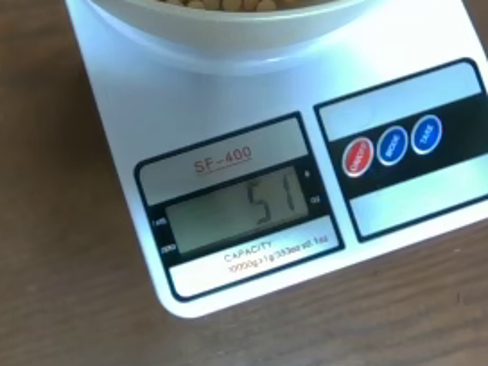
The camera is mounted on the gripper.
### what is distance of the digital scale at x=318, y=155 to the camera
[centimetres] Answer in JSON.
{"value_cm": 22.4}

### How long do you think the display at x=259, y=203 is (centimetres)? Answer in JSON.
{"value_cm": 5.1}

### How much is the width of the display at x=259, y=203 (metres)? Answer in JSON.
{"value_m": 0.020}

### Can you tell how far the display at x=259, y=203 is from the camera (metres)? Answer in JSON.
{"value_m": 0.221}

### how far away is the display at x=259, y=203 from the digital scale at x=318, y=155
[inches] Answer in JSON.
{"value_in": 1.2}

